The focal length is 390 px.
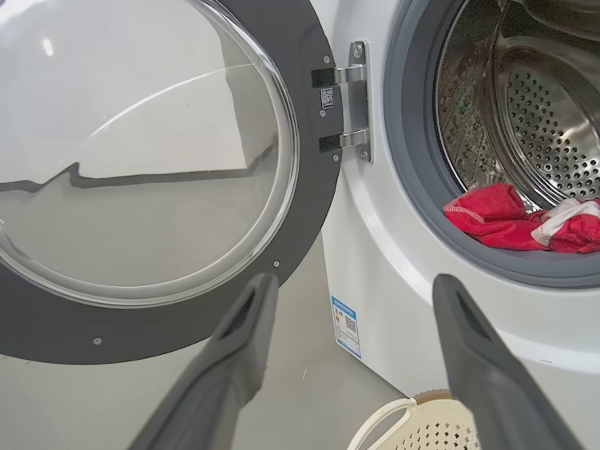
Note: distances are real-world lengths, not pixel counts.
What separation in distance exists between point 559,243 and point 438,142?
20.1 cm

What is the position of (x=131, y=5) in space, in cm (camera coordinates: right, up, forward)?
(-14.7, 19.3, 37.0)

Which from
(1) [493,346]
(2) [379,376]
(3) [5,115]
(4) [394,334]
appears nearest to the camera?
(1) [493,346]

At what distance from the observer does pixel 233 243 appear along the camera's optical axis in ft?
1.574

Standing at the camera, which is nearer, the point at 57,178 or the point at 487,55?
the point at 57,178

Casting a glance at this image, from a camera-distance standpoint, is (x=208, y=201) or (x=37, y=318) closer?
(x=37, y=318)

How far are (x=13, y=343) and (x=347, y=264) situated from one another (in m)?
0.413

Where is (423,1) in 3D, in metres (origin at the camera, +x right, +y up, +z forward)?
(0.119, 0.216, 0.379)

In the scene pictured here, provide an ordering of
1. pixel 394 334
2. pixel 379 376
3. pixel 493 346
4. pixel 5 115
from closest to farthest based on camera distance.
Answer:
pixel 493 346, pixel 5 115, pixel 394 334, pixel 379 376

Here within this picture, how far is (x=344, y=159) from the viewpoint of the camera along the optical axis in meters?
0.534

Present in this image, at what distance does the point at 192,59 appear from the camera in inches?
15.93

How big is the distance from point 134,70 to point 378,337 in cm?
47.9

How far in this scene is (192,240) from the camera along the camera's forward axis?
46.0 centimetres

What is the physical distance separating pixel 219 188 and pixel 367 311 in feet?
0.994

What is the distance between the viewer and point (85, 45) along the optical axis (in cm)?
36.4

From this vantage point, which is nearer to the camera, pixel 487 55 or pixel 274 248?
pixel 274 248

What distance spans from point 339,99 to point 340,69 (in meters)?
0.032

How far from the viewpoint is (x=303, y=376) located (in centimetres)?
71.8

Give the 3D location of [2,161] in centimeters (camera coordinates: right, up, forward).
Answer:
(-25.2, 5.4, 35.9)

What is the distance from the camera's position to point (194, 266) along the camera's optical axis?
46.3cm

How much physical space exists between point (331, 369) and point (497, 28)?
0.680 meters

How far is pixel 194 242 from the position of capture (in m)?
0.461

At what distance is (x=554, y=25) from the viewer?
59.1 cm
